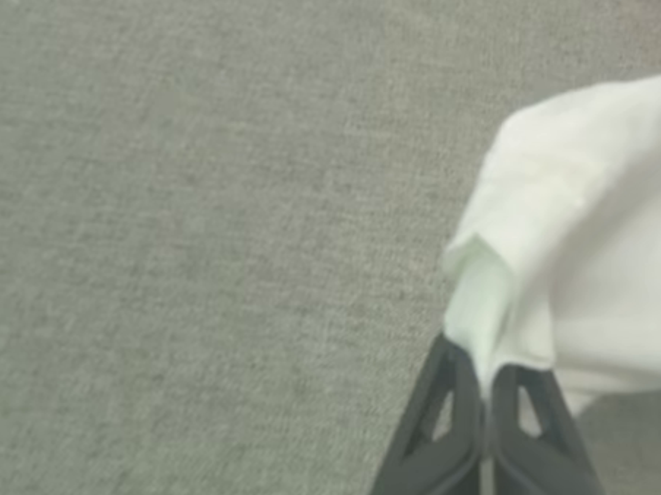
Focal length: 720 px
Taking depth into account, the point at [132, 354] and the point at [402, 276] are 0.066 metres apart.
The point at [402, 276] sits 0.188 metres from the camera.
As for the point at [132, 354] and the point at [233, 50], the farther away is the point at [233, 50].
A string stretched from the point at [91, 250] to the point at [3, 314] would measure 0.025 metres.
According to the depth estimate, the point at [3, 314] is 0.192 metres from the camera.
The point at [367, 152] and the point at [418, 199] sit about 0.023 metres from each other.
